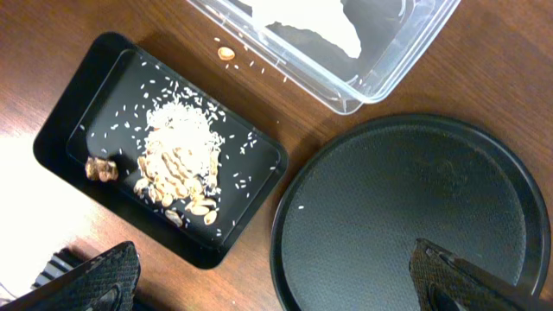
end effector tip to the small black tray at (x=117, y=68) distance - 15 inches
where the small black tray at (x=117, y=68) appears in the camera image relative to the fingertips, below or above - above
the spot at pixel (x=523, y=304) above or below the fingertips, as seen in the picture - below
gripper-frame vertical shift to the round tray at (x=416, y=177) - down: 5 inches
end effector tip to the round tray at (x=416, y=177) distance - 13 inches
